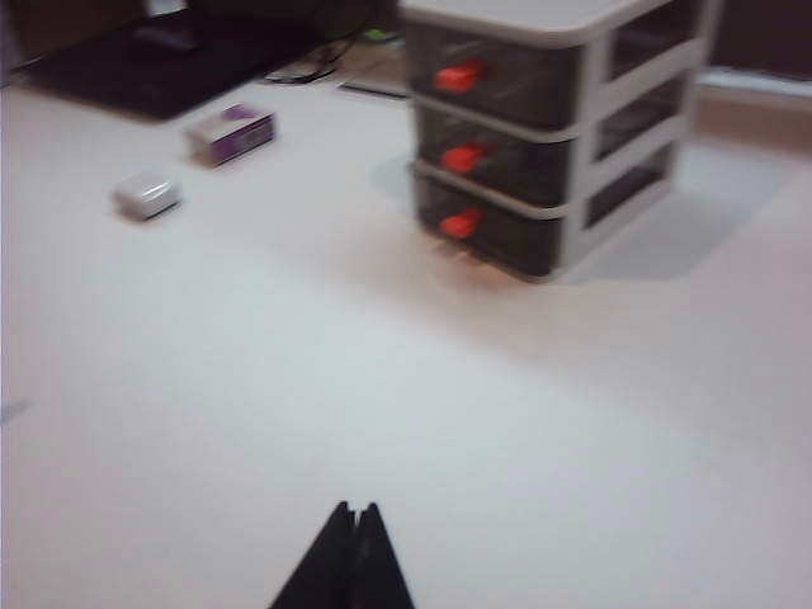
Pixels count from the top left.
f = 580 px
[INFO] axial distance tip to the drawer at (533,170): 27 centimetres
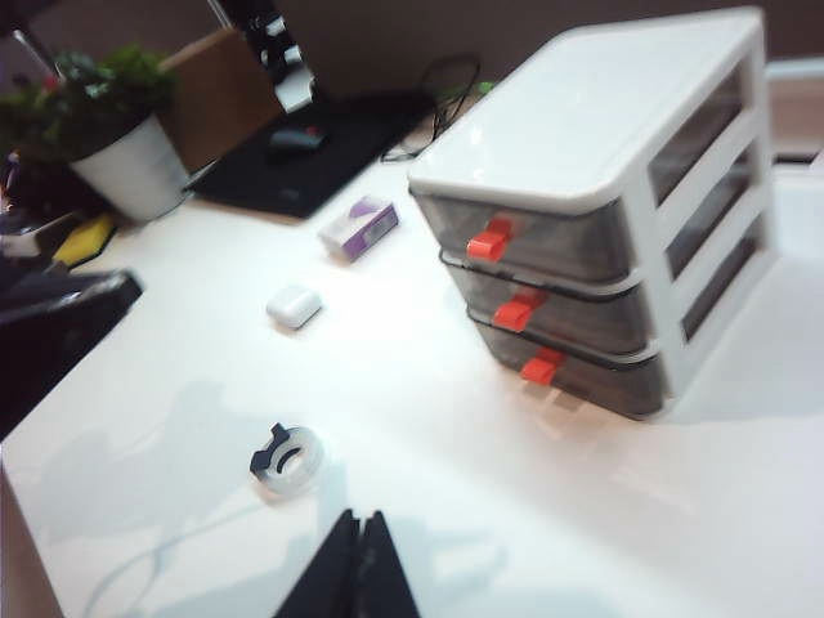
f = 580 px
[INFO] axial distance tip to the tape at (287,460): 24 centimetres
